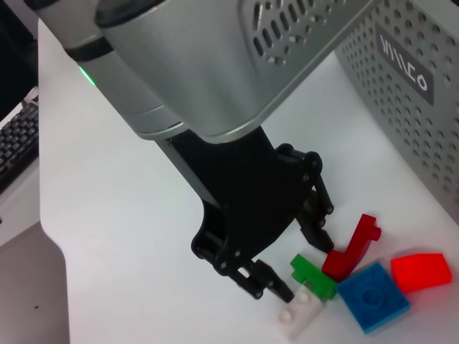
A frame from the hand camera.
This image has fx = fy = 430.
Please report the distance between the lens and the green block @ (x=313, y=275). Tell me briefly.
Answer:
I'd estimate 28.0 cm.
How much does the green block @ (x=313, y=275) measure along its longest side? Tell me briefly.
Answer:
3.4 cm, roughly.
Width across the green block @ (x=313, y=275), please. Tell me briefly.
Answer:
Best guess: 1.4 cm.
